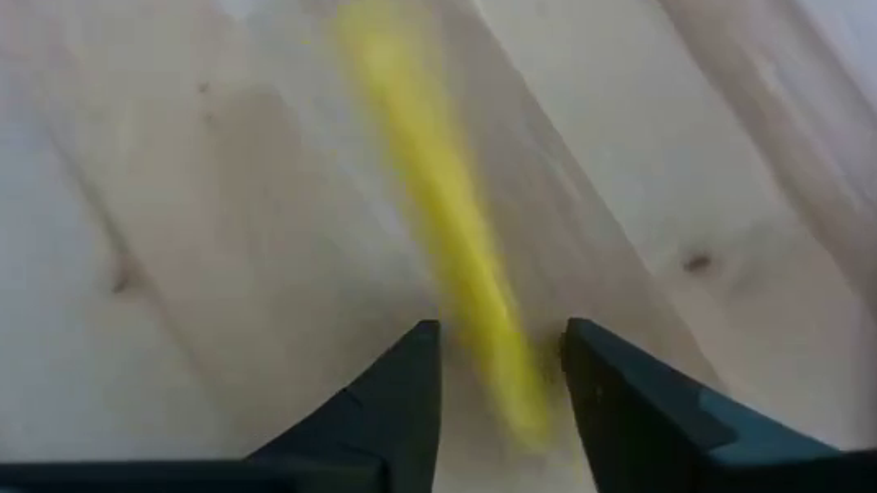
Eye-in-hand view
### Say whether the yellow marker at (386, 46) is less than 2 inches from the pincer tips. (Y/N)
N.

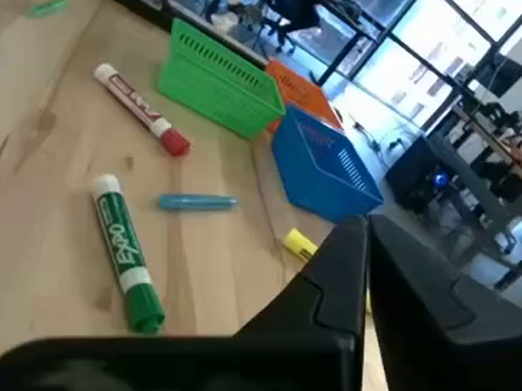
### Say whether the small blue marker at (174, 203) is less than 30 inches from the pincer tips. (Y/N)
Y.

